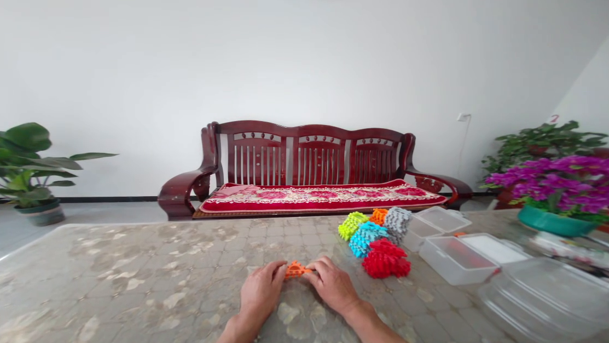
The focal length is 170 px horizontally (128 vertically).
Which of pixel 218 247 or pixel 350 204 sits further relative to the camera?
pixel 350 204

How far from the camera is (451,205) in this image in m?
1.164

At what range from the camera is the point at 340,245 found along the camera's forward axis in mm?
525

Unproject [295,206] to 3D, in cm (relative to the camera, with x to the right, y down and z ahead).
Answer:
(-5.2, 26.6, 98.6)

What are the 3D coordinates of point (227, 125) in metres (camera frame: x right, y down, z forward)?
(-0.563, -0.446, 1.298)

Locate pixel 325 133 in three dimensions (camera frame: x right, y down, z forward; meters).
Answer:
(0.174, -0.419, 1.437)

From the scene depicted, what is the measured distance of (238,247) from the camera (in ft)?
1.619

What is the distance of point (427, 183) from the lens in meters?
1.354

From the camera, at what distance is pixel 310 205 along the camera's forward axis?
3.291 feet

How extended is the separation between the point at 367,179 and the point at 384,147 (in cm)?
40.4

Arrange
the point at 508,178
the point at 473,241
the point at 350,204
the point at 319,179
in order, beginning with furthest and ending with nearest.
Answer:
the point at 319,179
the point at 350,204
the point at 508,178
the point at 473,241

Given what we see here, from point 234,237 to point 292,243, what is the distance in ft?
0.606

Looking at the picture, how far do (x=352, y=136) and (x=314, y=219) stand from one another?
1110 mm

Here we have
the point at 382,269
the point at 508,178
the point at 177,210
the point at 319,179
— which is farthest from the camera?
the point at 319,179

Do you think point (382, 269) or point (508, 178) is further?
point (508, 178)

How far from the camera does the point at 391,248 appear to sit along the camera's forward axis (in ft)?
1.285

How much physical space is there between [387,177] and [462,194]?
55.3 centimetres

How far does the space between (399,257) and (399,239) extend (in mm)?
110

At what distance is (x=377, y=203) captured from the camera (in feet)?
3.533

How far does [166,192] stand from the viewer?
824mm

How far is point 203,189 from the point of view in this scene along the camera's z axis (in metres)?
1.147

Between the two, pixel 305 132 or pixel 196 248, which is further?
pixel 305 132

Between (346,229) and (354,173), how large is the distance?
1.051 meters
